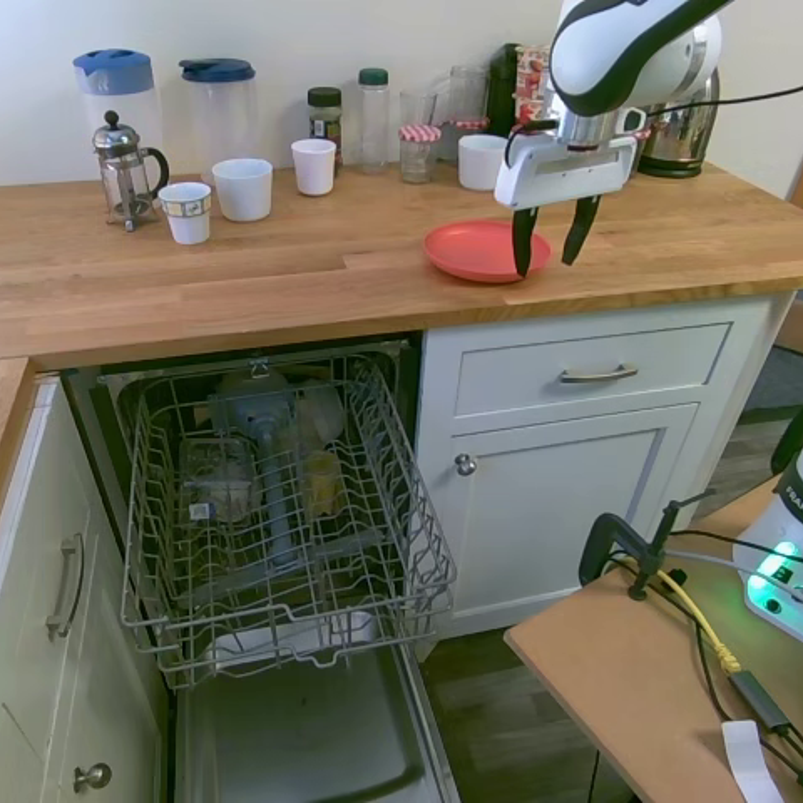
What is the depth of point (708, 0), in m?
0.508
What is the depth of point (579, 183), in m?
0.796
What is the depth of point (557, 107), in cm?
72.9
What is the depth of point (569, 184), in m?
0.789
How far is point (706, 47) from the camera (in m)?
0.616
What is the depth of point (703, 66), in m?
0.627
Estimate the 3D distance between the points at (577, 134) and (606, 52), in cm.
16.2
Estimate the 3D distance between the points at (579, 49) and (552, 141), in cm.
16.0
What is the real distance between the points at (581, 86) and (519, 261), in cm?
27.0
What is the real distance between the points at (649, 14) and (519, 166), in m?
0.213
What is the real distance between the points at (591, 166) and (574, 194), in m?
0.037
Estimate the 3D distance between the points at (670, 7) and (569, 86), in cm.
10.1
